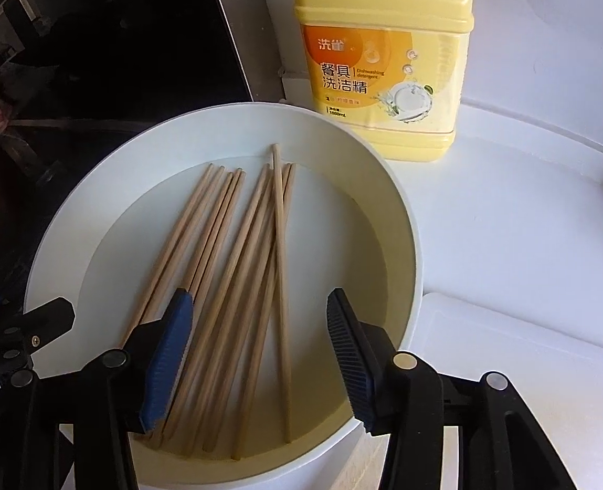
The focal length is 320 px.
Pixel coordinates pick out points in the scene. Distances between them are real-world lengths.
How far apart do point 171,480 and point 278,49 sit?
404 millimetres

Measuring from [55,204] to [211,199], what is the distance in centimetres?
20.3

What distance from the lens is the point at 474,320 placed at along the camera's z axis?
207 millimetres

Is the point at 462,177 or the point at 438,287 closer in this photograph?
the point at 438,287

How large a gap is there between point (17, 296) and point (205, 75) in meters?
0.301

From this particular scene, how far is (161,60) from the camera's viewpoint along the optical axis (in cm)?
28.7

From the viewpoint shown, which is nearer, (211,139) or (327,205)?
(327,205)

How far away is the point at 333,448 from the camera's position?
18.5 centimetres

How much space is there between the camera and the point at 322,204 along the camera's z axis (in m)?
0.259

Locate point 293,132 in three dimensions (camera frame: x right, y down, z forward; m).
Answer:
(-0.006, -0.093, 0.259)

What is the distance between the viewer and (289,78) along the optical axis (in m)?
0.346

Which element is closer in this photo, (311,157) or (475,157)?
(311,157)

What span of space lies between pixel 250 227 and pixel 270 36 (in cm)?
21.9

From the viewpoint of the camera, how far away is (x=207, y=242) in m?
0.251

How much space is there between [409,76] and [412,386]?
224mm

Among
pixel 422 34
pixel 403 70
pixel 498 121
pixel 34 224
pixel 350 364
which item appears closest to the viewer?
pixel 350 364

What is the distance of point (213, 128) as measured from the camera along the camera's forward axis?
273 mm

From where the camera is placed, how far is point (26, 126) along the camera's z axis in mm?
560

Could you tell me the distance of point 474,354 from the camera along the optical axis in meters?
0.195

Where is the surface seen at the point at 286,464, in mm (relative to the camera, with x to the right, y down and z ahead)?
(-3, 99, 121)

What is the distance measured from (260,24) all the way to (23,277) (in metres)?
0.354

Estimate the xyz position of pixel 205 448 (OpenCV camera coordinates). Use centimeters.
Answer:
(-5.6, 13.2, 17.1)

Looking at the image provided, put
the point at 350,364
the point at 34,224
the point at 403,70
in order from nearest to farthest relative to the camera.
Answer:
the point at 350,364 < the point at 403,70 < the point at 34,224
